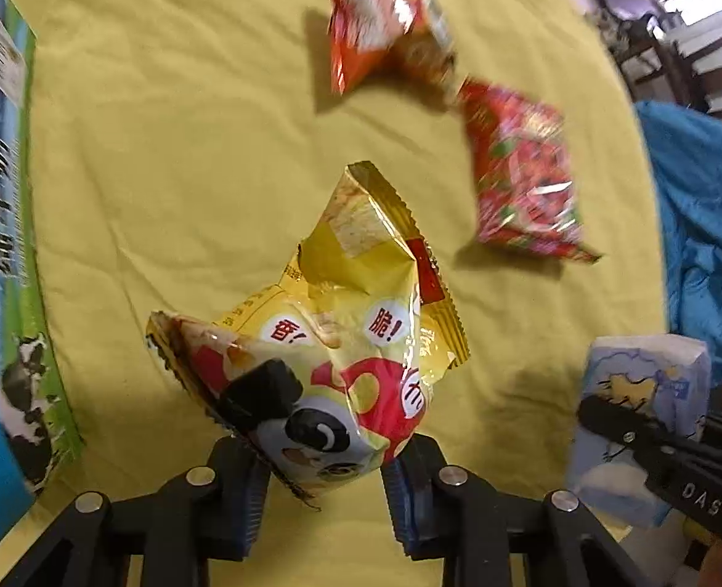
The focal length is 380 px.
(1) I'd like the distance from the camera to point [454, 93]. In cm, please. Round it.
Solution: 21cm
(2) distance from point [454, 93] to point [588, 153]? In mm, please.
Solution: 123mm
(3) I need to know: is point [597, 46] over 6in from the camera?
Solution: yes
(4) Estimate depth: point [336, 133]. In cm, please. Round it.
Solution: 19cm
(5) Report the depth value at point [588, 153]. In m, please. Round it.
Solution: 0.24m
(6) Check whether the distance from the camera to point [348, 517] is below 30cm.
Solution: yes
